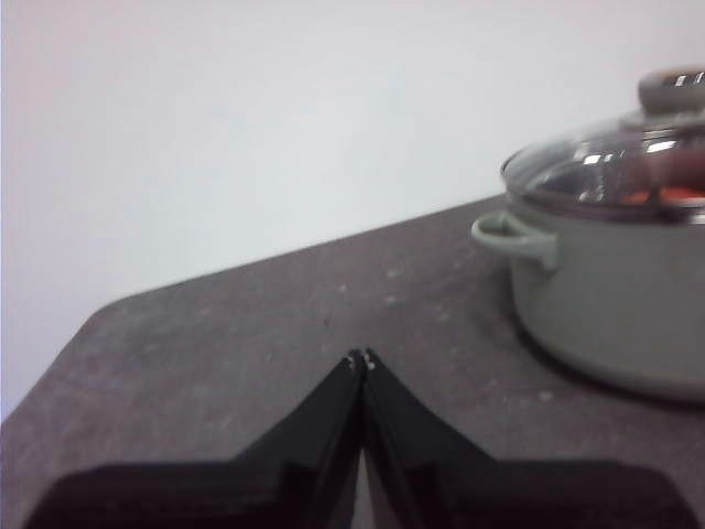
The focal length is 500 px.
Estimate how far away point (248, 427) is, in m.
0.419
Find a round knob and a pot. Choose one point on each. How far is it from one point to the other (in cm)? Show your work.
Round knob: pixel (666, 93), depth ≈ 32.5 cm
Pot: pixel (600, 226), depth ≈ 29.6 cm
Gap in the image plane ≈ 10.5 cm
Depth gap = 32.5 - 29.6 = 2.9 cm
Distance = √(gap in the image plane² + depth gap²) = √(10.5² + 2.9²) = 10.9 cm
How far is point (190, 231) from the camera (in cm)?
77.2
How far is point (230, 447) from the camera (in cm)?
40.0
